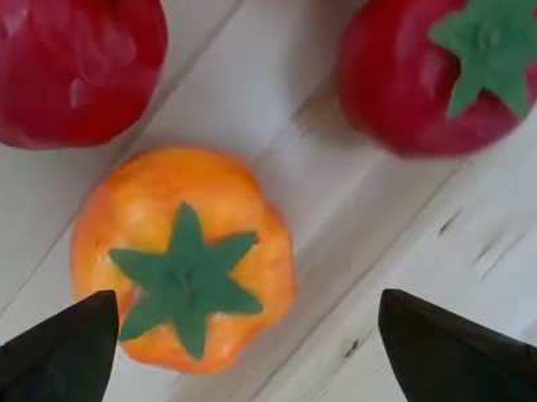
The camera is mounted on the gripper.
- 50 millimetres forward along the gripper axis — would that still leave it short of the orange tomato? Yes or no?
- No
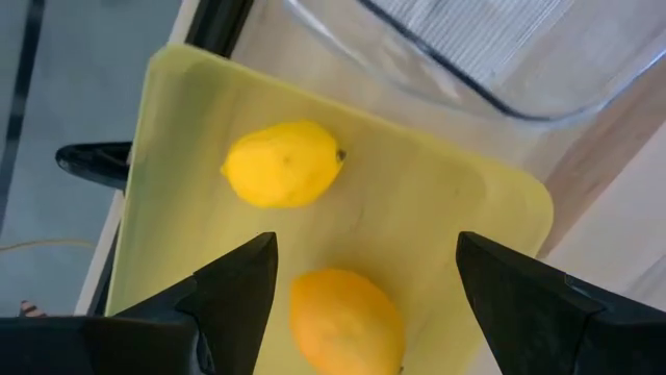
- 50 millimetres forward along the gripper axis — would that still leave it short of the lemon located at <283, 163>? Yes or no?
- Yes
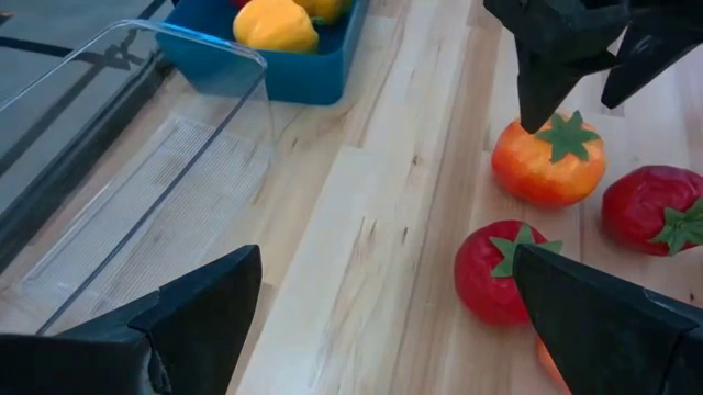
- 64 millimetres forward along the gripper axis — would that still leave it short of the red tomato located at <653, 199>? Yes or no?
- Yes
